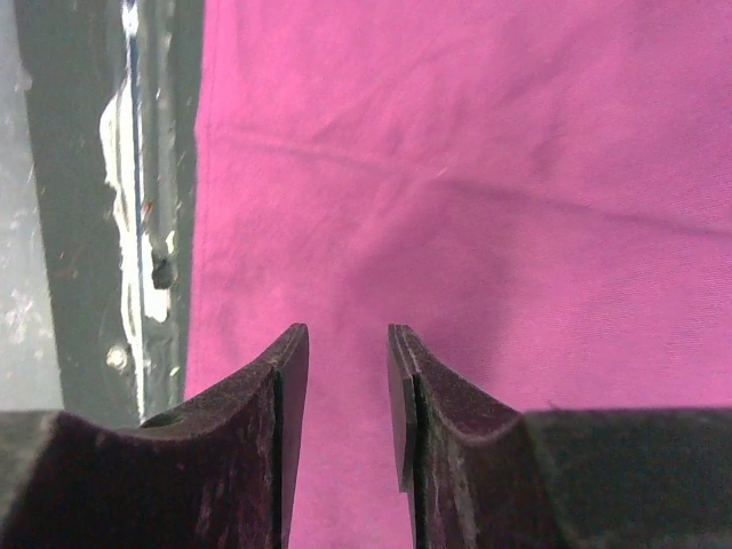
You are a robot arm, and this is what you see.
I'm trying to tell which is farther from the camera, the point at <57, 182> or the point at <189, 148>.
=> Looks like the point at <57, 182>.
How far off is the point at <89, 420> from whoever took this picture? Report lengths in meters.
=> Approximately 0.261 metres.
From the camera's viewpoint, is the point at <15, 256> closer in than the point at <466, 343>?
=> no
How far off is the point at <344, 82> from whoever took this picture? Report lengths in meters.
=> Estimated at 0.158 metres.
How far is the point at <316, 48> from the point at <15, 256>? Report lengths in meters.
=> Best guess: 0.205 metres.
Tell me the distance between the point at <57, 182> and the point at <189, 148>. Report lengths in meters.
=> Estimated: 0.081 metres.
